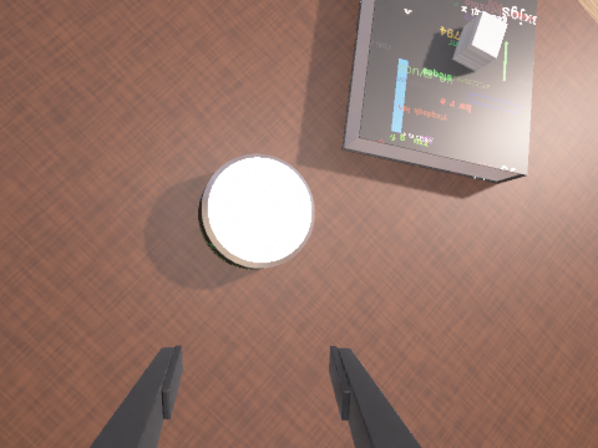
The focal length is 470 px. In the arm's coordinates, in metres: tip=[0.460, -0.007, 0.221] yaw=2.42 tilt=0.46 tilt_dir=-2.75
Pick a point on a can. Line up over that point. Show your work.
Can: pixel (256, 212)
Spot straight below the gripper: (187, 308)
Gap right in the image ≈ 0.045 m
Gap up in the image ≈ 0.070 m
Image right, in the arm's axes = (cos(yaw), sin(yaw)) = (cos(2.42), sin(2.42)) = (-0.751, 0.661)
Image up, in the arm's axes = (-sin(yaw), cos(yaw)) = (-0.661, -0.751)
Move = gap right × image right + gap up × image up = 0.045 × (-0.751, 0.661) + 0.070 × (-0.661, -0.751) = (-0.080, -0.023) m
Goal = tip + move = (0.460, -0.007) + (-0.080, -0.023) = (0.380, -0.030) m
Length of the move = √((-0.080)² + (-0.023)²) = 0.083 m
Lined up before the move (within 0.02 m)? 0.083 ≥ 0.02, so no
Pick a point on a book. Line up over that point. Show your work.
Book: pixel (440, 92)
Spot straight below the gripper: (187, 308)
Gap right in the image ≈ 0.199 m
Gap up in the image ≈ 0.175 m
Image right, in the arm's axes = (cos(yaw), sin(yaw)) = (cos(2.42), sin(2.42)) = (-0.751, 0.661)
Image up, in the arm's axes = (-sin(yaw), cos(yaw)) = (-0.661, -0.751)
Move = gap right × image right + gap up × image up = 0.199 × (-0.751, 0.661) + 0.175 × (-0.661, -0.751) = (-0.265, 0.000) m
Goal = tip + move = (0.460, -0.007) + (-0.265, 0.000) = (0.195, -0.007) m
Length of the move = √((-0.265)² + 0.000²) = 0.265 m
Lined up before the move (within 0.02 m)? 0.265 ≥ 0.02, so no
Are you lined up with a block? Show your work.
Block: pixel (480, 41)
Spot straight below the gripper: (187, 308)
Gap right in the image ≈ 0.219 m
Gap up in the image ≈ 0.209 m
Image right, in the arm's axes = (cos(yaw), sin(yaw)) = (cos(2.42), sin(2.42)) = (-0.751, 0.661)
Image up, in the arm's axes = (-sin(yaw), cos(yaw)) = (-0.661, -0.751)
Move = gap right × image right + gap up × image up = 0.219 × (-0.751, 0.661) + 0.209 × (-0.661, -0.751) = (-0.303, -0.012) m
Goal = tip + move = (0.460, -0.007) + (-0.303, -0.012) = (0.157, -0.019) m
Length of the move = √((-0.303)² + (-0.012)²) = 0.303 m
Lined up (within 0.02 m)? 0.303 ≥ 0.02, so no
